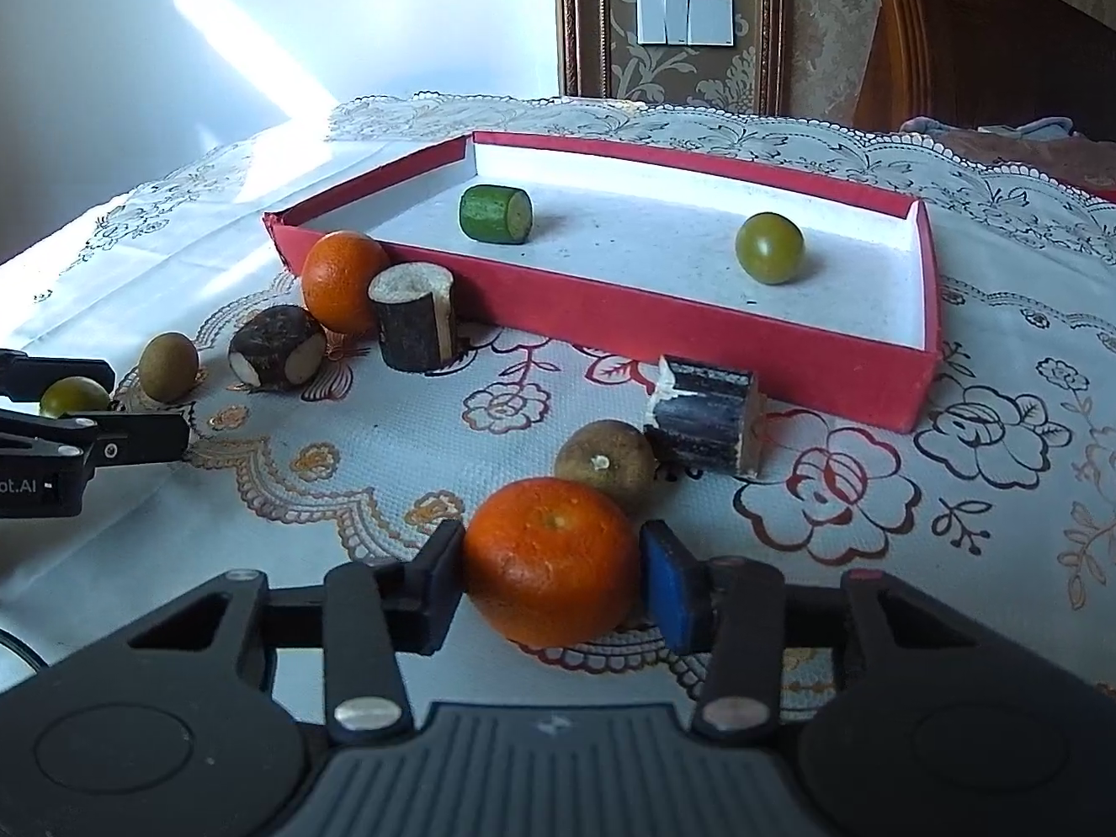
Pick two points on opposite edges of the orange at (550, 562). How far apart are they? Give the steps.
Real size ≈ 3.7 cm
Edge pixels: (550, 477), (550, 647)
Size in pixels = 647 − 477 = 170 px
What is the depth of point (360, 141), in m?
0.562
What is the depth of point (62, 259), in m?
0.404
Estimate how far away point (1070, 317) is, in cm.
26.1
